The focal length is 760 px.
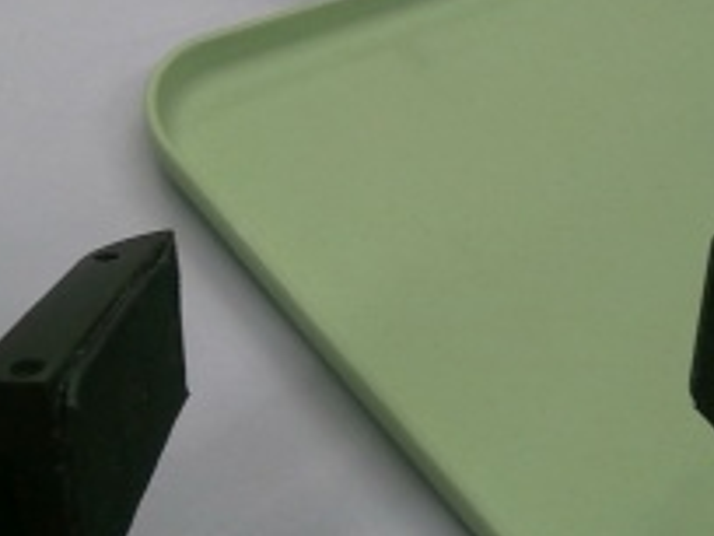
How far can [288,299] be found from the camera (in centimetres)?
18.1

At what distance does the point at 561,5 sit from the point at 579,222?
11.7cm

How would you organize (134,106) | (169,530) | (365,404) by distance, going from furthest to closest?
(134,106)
(365,404)
(169,530)

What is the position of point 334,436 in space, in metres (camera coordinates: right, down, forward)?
(-0.005, 0.038, 0.173)

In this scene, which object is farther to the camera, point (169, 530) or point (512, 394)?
point (512, 394)

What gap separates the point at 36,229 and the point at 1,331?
1.16 inches

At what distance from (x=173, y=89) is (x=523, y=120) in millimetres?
113

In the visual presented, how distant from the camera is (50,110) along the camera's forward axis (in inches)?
8.30

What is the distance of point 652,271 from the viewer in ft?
0.737

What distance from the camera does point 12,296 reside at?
175mm

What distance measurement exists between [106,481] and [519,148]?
0.631ft

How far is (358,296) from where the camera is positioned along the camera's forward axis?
0.631ft

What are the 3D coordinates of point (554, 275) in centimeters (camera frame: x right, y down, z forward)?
(5.6, 0.2, 21.4)

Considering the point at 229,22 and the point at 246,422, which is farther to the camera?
the point at 229,22

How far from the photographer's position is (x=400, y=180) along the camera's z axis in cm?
22.0

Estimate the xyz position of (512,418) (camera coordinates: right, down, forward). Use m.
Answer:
(0.038, 0.036, 0.182)

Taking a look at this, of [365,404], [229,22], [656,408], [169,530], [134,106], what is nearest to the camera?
[169,530]

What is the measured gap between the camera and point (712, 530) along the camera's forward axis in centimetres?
17.8

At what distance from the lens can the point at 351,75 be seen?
9.56 inches

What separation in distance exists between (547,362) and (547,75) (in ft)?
0.397

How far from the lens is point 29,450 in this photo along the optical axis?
6.8cm

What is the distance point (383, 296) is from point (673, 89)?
0.164m

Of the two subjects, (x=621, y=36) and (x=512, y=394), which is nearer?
(x=512, y=394)
